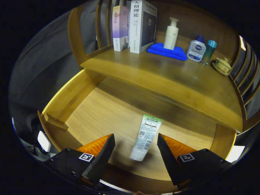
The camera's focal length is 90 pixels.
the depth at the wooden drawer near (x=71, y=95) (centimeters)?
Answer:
Approx. 23.7 centimeters
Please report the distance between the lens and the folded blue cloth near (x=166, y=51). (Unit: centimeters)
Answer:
Approx. 23.5 centimeters
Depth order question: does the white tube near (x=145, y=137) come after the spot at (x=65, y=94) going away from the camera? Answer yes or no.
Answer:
No
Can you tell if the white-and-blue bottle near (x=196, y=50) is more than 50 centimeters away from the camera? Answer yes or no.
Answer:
No
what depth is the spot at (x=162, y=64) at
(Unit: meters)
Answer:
Approx. 0.211 meters
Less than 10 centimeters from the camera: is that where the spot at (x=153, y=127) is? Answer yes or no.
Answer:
No
